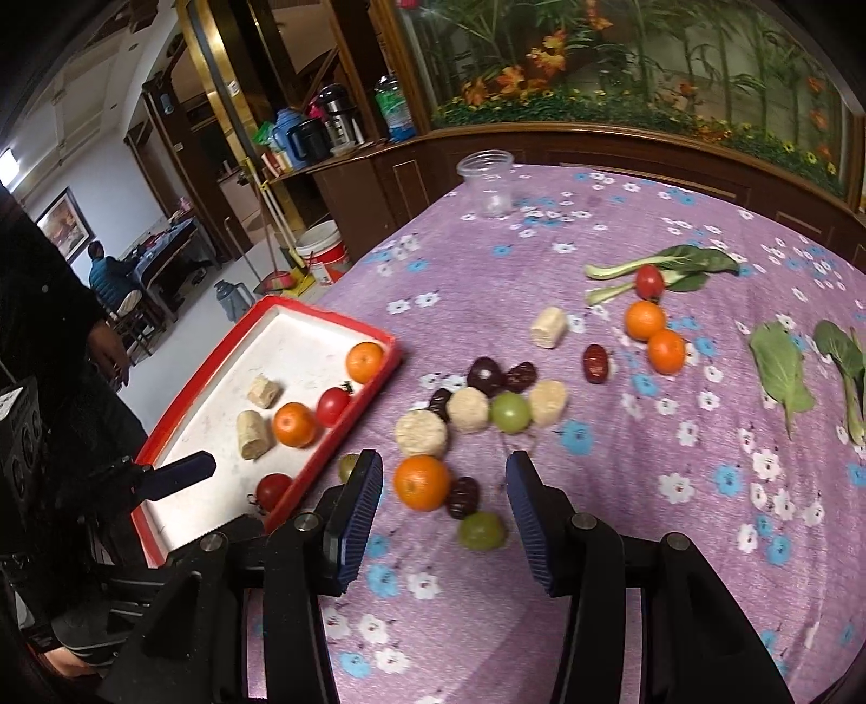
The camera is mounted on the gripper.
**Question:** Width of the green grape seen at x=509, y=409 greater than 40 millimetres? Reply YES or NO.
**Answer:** NO

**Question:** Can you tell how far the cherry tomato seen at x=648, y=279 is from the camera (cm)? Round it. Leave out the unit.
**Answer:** 26

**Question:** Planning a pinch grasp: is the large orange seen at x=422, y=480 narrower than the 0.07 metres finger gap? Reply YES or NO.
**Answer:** YES

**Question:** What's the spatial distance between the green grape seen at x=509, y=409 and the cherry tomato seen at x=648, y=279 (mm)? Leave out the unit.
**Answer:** 186

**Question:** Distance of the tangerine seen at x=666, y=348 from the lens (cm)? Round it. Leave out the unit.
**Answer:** 21

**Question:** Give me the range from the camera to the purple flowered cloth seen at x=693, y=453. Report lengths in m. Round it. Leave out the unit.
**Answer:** 0.17

